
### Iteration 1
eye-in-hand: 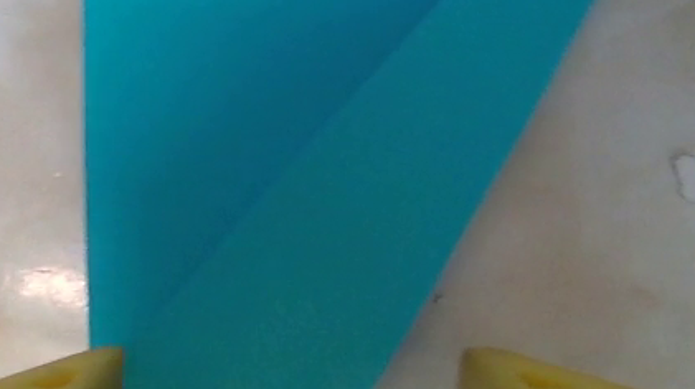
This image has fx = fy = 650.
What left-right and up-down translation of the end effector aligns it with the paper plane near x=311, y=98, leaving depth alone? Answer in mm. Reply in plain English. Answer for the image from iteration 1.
You'd go 2 mm to the right and 34 mm up.
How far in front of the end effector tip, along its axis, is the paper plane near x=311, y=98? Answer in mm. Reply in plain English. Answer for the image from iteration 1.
About 24 mm.

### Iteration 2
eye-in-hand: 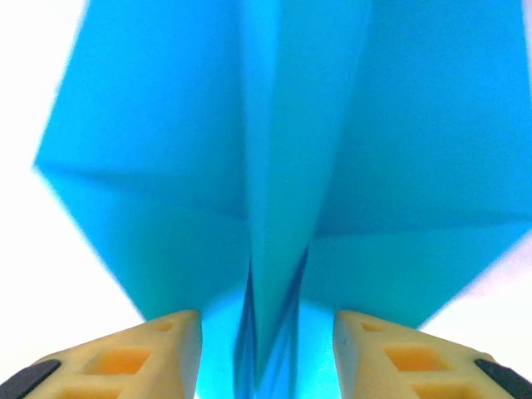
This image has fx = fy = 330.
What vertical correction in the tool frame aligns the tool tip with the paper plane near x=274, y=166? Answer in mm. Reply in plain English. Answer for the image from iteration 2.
I'd say 42 mm up.
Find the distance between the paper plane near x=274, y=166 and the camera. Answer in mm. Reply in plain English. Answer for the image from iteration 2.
About 90 mm from the camera.
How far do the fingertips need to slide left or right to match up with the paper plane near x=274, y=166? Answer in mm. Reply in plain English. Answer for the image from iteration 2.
It's 2 mm to the right.
